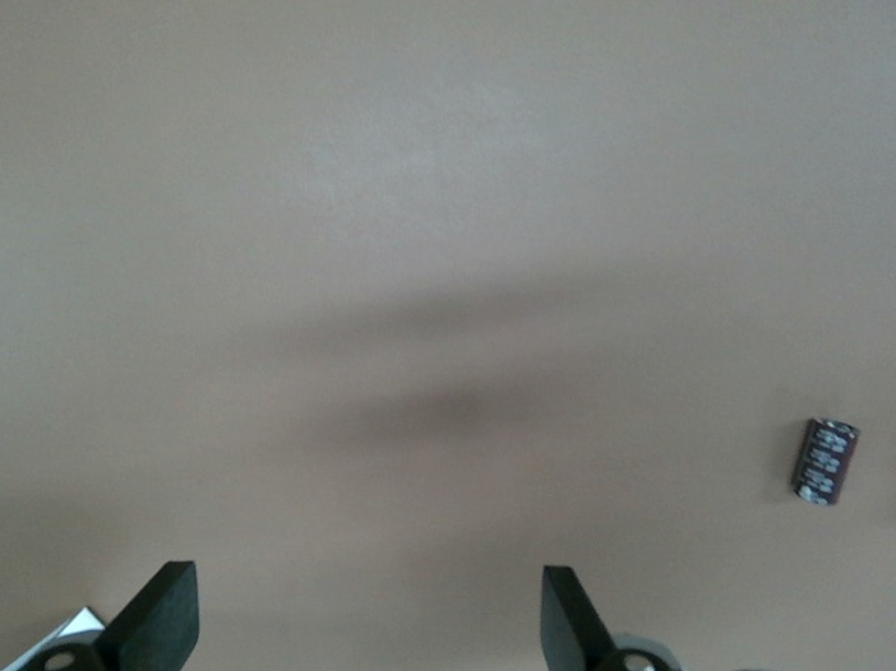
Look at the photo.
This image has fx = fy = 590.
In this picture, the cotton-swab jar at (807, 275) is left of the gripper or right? I can't spot any cotton-swab jar.
Find a small dark cylinder. Give the pixel, then the depth in inches. (825, 460), 17.2 inches
